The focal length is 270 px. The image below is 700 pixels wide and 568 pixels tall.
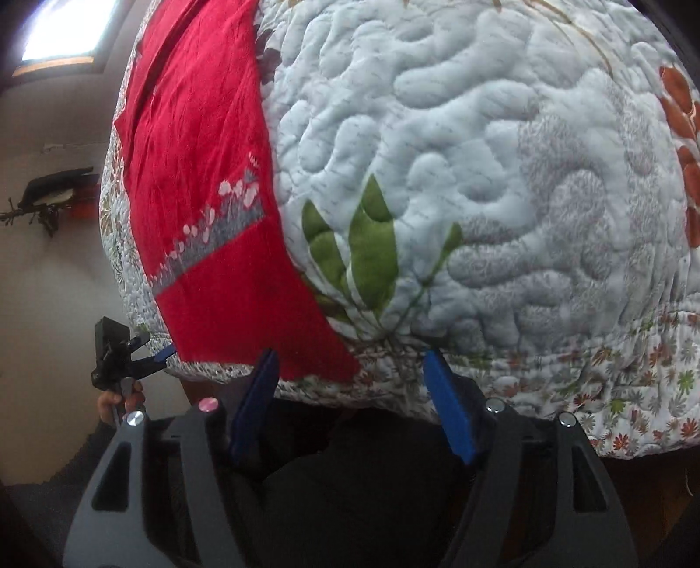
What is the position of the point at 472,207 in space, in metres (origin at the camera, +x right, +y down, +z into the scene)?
(0.038, -0.025, 0.077)

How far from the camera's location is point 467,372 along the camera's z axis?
0.412 feet

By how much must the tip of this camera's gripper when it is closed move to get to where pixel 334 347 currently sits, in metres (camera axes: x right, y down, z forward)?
(-0.011, 0.000, 0.029)

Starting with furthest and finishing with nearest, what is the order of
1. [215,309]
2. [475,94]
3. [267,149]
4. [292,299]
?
[215,309], [292,299], [267,149], [475,94]

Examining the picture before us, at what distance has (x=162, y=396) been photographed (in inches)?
73.58

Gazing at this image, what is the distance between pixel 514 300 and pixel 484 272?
0.054 ft

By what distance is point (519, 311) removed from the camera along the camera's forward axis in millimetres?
86

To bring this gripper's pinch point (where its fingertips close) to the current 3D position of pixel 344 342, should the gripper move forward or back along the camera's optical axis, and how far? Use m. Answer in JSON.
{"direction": "forward", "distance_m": 0.022}

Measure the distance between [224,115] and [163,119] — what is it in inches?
5.17

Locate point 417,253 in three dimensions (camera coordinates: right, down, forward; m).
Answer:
(0.024, -0.012, 0.094)

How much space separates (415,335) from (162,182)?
0.261 m

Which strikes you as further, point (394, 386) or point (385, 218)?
point (394, 386)

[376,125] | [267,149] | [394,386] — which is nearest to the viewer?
[376,125]

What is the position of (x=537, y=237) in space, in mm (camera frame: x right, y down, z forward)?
(59, -15, 69)

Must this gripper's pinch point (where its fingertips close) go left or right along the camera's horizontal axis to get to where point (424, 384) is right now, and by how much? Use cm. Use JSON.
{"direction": "right", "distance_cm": 4.4}

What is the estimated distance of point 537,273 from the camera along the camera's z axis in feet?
0.244

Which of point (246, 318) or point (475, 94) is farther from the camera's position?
point (246, 318)

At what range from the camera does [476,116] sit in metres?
0.063

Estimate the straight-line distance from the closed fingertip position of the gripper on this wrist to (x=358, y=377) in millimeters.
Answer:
51

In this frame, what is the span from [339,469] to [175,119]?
35.1 centimetres

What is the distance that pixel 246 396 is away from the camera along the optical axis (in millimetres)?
83

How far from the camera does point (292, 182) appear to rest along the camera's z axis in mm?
112

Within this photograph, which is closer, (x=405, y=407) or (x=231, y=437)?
(x=231, y=437)

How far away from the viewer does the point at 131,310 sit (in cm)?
56.8

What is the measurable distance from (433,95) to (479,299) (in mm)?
74

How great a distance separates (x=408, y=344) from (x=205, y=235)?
154 mm

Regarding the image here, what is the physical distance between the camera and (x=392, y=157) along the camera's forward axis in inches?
3.31
